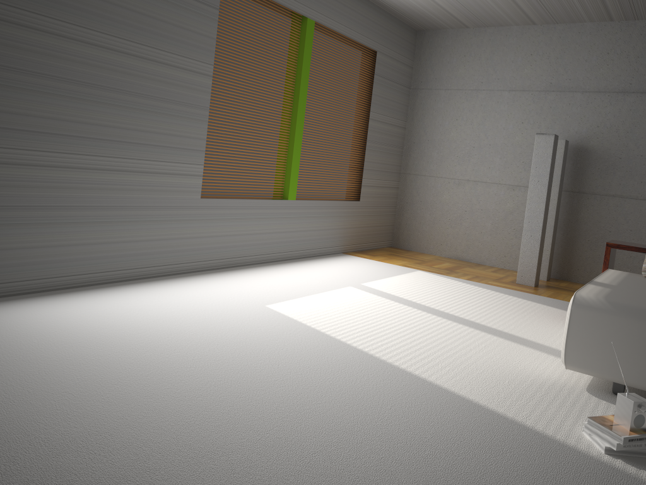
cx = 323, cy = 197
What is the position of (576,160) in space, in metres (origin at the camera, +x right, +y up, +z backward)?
(3.09, 0.45, -6.80)

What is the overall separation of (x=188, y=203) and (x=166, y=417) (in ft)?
9.02

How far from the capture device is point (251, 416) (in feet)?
7.66

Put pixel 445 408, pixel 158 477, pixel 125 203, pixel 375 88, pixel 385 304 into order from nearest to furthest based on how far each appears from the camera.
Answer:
1. pixel 158 477
2. pixel 445 408
3. pixel 125 203
4. pixel 385 304
5. pixel 375 88

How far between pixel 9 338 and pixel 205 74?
268cm

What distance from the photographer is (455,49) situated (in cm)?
768

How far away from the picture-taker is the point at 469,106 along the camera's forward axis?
24.8 ft

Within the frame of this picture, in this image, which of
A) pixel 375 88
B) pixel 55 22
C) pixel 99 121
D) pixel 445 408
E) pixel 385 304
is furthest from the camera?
pixel 375 88

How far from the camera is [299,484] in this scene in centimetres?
188

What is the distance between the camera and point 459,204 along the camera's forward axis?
25.0 ft

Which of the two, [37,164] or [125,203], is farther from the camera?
[125,203]

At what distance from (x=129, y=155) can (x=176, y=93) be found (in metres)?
0.68

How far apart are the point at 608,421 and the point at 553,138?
4139 mm

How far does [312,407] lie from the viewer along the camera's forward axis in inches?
97.8

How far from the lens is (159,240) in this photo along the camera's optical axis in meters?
4.60

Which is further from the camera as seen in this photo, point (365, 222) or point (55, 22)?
point (365, 222)

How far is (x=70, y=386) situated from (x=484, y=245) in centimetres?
595

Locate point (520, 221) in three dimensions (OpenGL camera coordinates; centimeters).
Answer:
(254, -30, -716)

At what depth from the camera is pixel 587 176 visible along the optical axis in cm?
673

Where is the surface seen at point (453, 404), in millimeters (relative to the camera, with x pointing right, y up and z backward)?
(632, -997, -2694)

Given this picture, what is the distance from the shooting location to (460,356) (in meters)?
3.44

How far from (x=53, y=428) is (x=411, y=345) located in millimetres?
2162

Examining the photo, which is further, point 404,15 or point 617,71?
point 404,15
